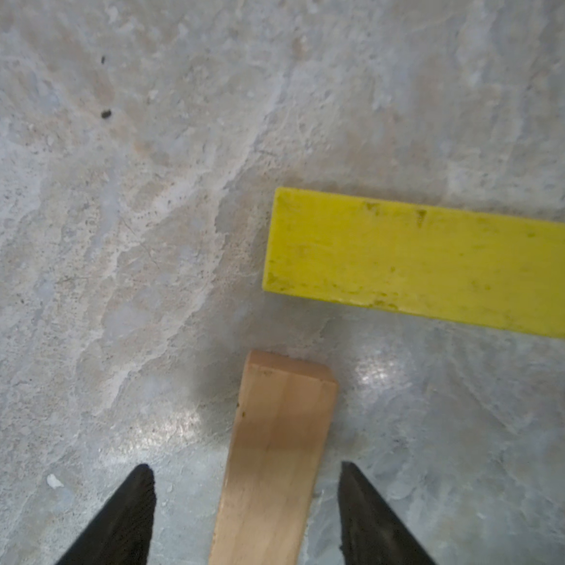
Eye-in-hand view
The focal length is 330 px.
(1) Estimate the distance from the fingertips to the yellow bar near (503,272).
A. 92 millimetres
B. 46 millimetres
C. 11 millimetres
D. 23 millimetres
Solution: A
